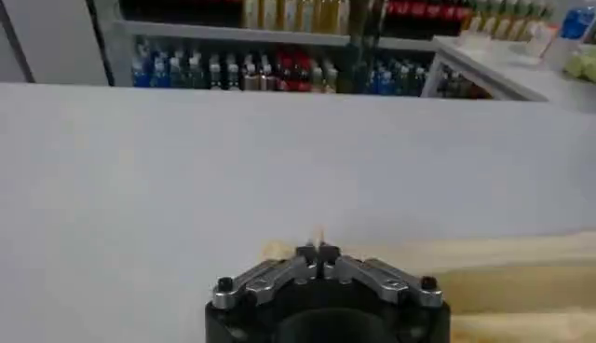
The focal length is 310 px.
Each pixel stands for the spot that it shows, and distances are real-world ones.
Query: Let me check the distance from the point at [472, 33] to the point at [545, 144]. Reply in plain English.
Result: The distance separating the point at [472, 33] and the point at [545, 144] is roughly 750 millimetres.
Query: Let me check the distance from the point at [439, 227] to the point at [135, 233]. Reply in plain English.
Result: The distance separating the point at [439, 227] and the point at [135, 233] is roughly 313 millimetres.
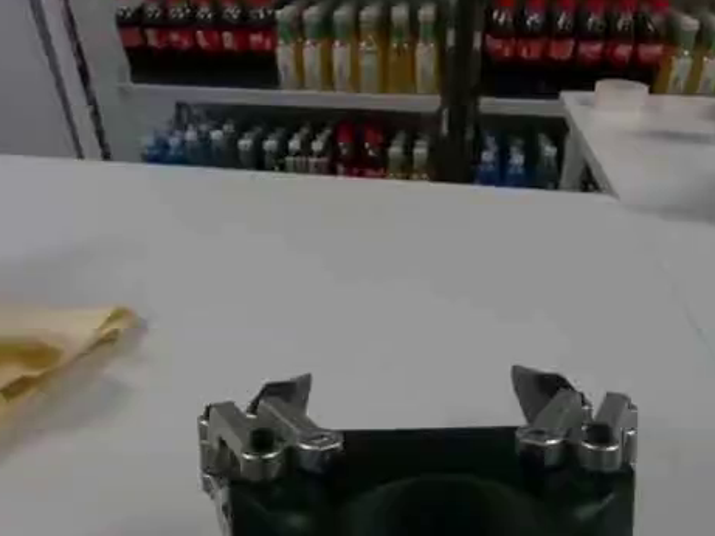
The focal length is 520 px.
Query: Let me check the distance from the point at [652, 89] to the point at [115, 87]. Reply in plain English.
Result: The distance separating the point at [652, 89] and the point at [115, 87] is roughly 1412 millimetres.
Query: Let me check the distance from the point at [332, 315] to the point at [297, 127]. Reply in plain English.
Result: The distance separating the point at [332, 315] and the point at [297, 127] is roughly 1280 millimetres.
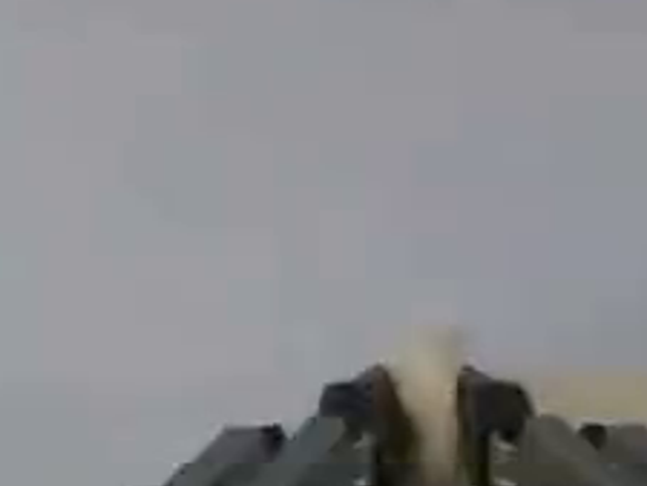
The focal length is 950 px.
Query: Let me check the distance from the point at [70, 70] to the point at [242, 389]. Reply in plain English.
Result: The distance separating the point at [70, 70] and the point at [242, 389] is roughly 144 millimetres.
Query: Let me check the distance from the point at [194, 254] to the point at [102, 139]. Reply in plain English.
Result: The distance separating the point at [194, 254] and the point at [102, 139] is roughly 58 millimetres.
